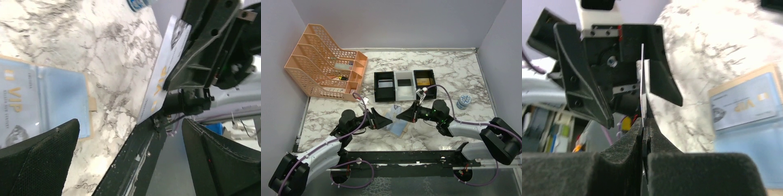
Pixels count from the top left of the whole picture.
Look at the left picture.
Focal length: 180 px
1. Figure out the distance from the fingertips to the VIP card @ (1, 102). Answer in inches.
I estimate 5.3 in.
